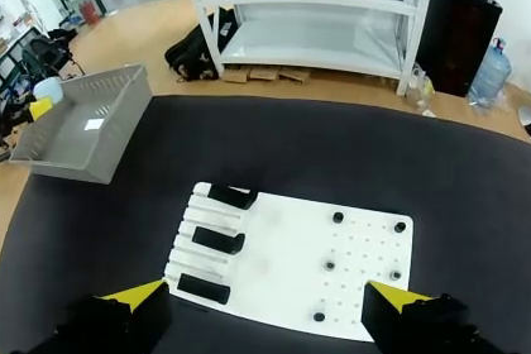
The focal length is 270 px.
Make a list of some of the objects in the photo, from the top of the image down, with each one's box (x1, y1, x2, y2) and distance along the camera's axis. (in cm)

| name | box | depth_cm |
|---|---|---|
| black backpack | [164, 9, 238, 81] | 150.7 |
| white metal shelf | [221, 15, 402, 78] | 141.9 |
| gray plastic crate | [10, 66, 152, 183] | 47.0 |
| cardboard box | [221, 66, 249, 83] | 155.4 |
| cardboard box | [249, 66, 279, 81] | 151.4 |
| cardboard box | [279, 67, 310, 83] | 147.9 |
| white pegboard | [164, 183, 413, 341] | 30.3 |

